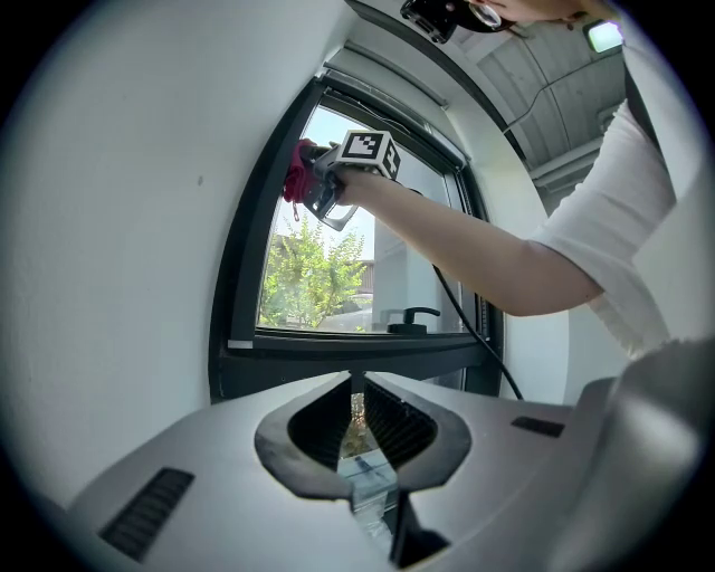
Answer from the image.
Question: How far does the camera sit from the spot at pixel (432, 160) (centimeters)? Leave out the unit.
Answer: 60.9

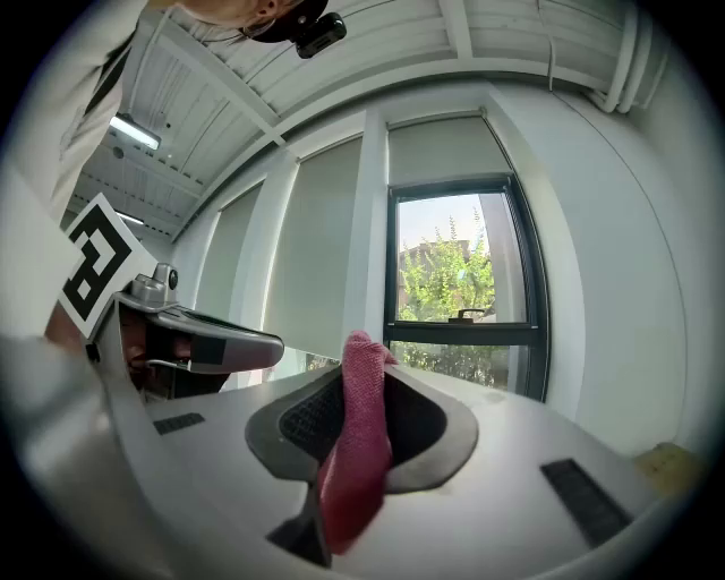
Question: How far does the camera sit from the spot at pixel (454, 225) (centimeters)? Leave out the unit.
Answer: 90.6

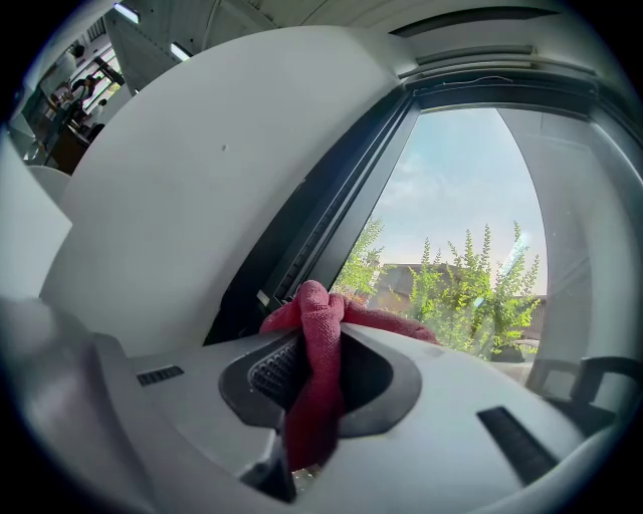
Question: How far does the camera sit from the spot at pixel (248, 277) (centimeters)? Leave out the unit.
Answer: 18.6

